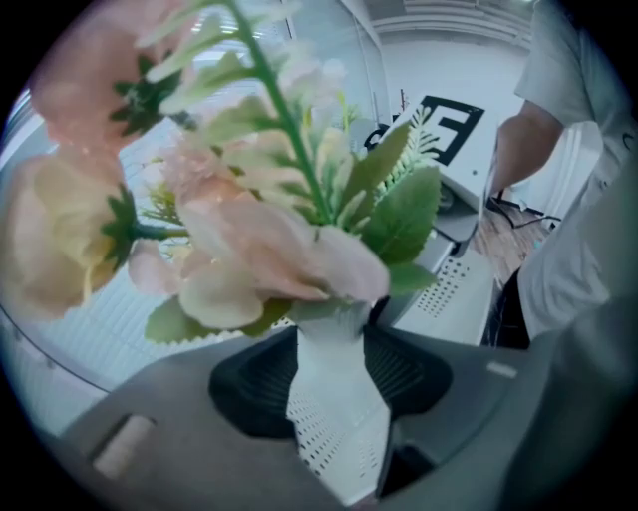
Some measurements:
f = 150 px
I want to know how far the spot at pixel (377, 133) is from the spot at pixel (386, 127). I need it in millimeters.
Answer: 61 mm
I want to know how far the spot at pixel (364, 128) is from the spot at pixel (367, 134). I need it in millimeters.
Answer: 84 mm
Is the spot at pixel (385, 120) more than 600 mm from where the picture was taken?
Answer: Yes
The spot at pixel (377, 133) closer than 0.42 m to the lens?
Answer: No
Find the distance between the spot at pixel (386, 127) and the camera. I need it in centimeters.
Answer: 64.4 cm
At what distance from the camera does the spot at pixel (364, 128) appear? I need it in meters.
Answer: 1.034 m
